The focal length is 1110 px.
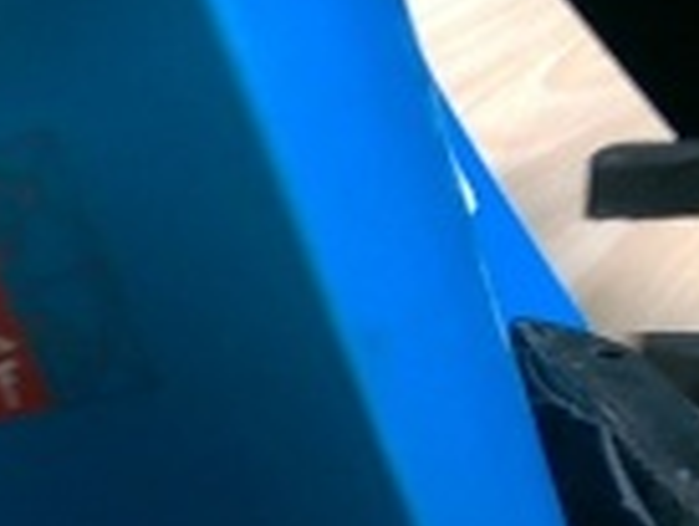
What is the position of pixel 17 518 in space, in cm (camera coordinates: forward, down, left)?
(6.4, 1.5, 2.0)

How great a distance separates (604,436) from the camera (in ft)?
0.295

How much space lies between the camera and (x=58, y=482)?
6.2cm

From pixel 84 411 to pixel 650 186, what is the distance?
1.034 feet

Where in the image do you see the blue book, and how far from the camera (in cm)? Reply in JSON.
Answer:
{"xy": [150, 252], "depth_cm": 5.6}

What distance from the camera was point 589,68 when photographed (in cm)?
49.8

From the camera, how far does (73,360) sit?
59 millimetres

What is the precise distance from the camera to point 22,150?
5.5cm

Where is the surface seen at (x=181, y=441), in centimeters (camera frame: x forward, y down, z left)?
(5.9, 1.0, 0.9)

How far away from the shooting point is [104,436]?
0.060m

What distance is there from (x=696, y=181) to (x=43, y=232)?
1.056 ft

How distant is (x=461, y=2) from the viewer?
46.2 cm

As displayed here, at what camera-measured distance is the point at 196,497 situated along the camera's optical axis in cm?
6.0

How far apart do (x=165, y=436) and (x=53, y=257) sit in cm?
1.1
